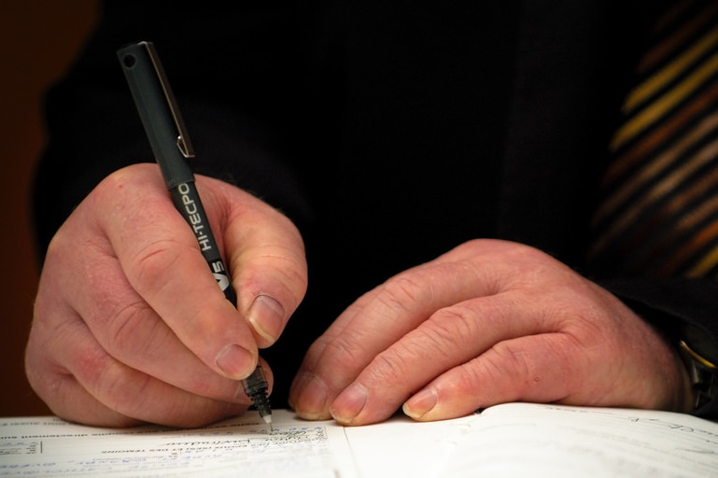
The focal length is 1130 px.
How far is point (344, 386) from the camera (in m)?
0.38
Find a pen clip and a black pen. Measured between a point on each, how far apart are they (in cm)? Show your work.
Pen clip: pixel (171, 103), depth ≈ 37.3 cm
Black pen: pixel (181, 173), depth ≈ 36.8 cm
Gap in the image plane ≈ 2.4 cm
Depth gap = 37.3 - 36.8 = 0.5 cm
Total distance = √(gap in the image plane² + depth gap²) = √(2.4² + 0.5²) = 2.5 cm
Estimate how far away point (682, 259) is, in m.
0.46
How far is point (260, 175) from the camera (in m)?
0.47
